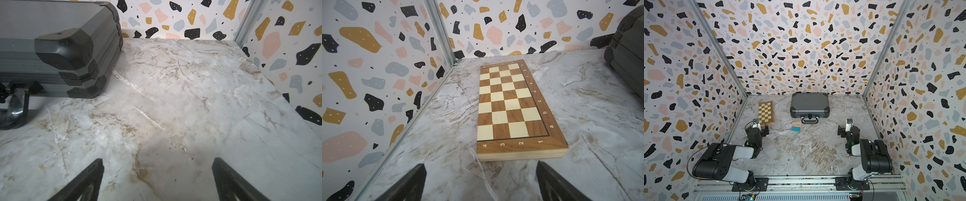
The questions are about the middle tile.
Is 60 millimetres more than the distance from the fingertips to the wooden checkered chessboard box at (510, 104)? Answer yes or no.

No.

